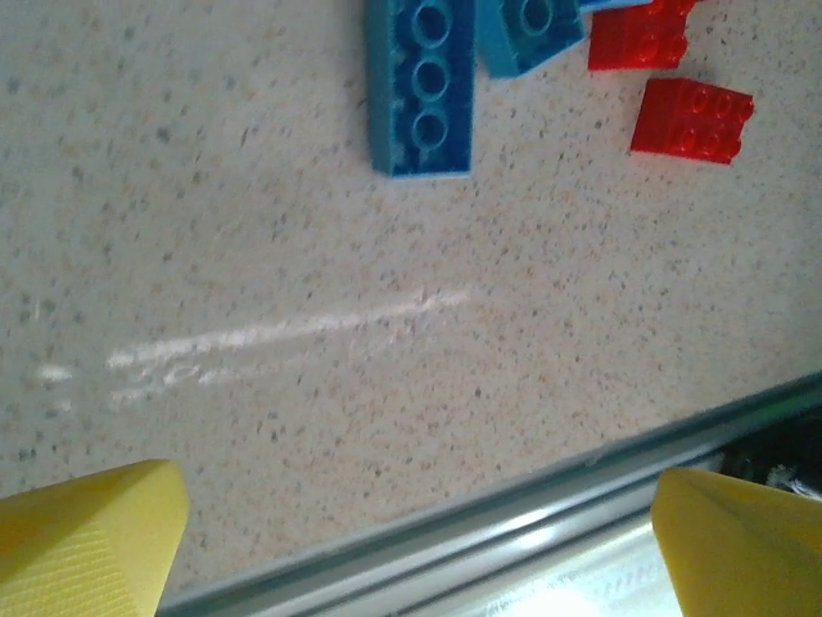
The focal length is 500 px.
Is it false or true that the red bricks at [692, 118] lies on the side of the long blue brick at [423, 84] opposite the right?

False

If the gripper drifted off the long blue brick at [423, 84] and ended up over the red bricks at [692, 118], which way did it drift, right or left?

Right

